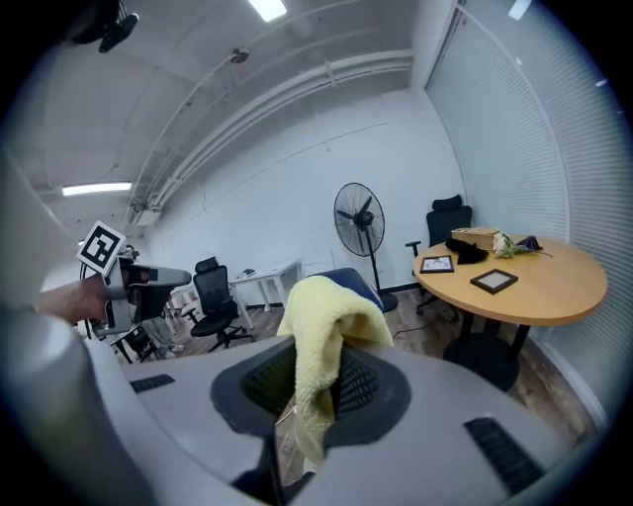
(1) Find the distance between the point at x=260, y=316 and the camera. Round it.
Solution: Close to 7 ft.
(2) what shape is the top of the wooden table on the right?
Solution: the tabletop is round.
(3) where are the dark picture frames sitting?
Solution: on the wooden table
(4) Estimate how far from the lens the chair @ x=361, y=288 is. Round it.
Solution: That's 2 ft.
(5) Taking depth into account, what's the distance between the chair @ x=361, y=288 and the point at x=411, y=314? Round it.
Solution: Somewhere around 3 ft.
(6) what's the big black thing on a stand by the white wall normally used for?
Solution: blowing air to cool the room
